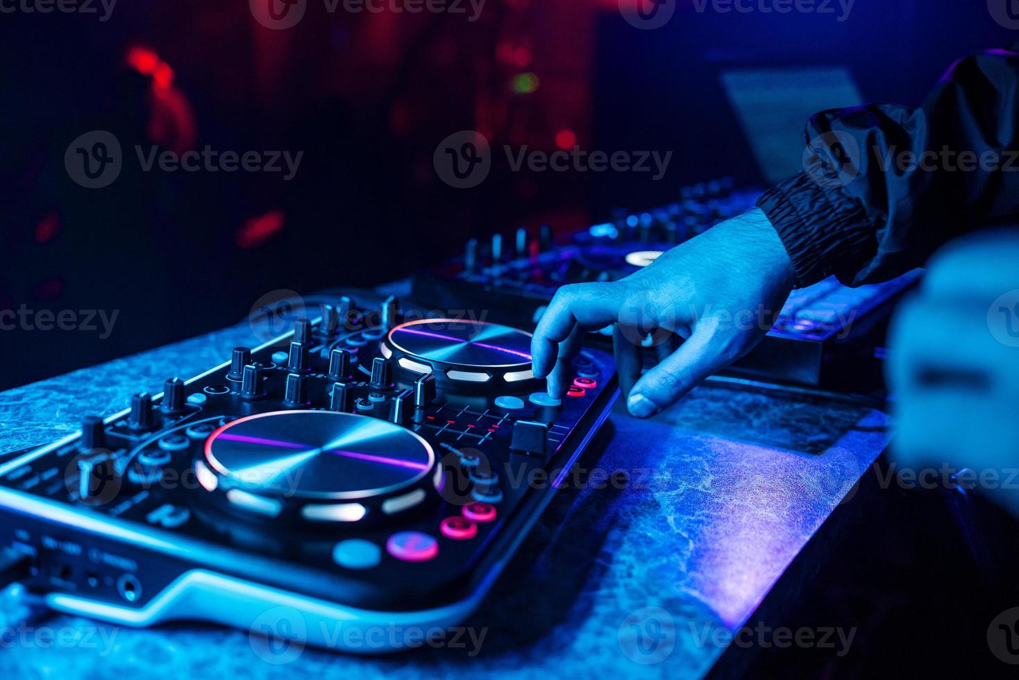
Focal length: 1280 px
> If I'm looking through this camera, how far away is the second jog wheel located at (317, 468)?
70.3 cm
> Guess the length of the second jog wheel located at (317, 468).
13.4 cm
